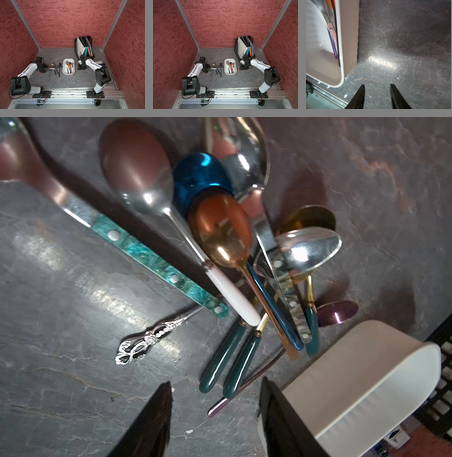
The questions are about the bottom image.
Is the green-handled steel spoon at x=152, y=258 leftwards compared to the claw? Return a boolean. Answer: true
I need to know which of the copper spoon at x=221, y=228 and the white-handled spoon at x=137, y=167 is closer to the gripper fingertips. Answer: The fingertips lie closer to one of the copper spoon at x=221, y=228 and the white-handled spoon at x=137, y=167: the copper spoon.
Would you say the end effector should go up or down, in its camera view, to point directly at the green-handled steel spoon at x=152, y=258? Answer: Judging by the wrist camera, the tool tip reaches alignment with the green-handled steel spoon at x=152, y=258 by moving up.
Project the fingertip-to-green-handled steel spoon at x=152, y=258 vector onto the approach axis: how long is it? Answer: In the pointing direction, the distance still to close between the jaws and the green-handled steel spoon at x=152, y=258 is 6.1 cm.
